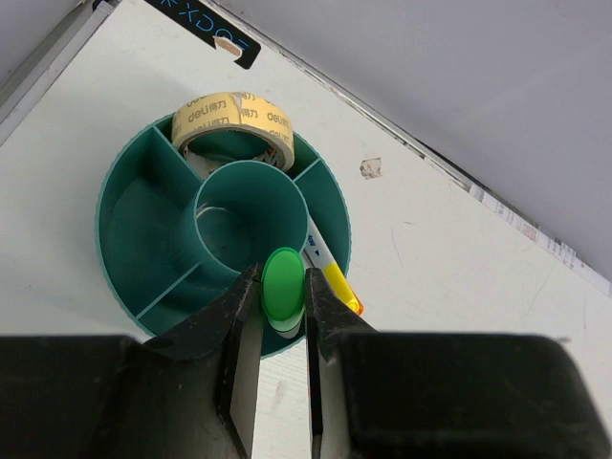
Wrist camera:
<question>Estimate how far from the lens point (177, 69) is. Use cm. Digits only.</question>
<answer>31.6</answer>
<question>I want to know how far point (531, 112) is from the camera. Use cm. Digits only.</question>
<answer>36.5</answer>
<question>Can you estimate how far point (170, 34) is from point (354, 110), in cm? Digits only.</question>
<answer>18.9</answer>
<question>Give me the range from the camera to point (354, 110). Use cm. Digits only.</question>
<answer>39.4</answer>
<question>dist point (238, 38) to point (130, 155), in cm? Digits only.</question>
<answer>20.1</answer>
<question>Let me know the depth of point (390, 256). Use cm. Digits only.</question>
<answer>37.8</answer>
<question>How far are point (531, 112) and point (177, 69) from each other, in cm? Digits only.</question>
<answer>33.6</answer>
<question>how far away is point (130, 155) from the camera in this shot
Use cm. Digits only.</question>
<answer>20.8</answer>
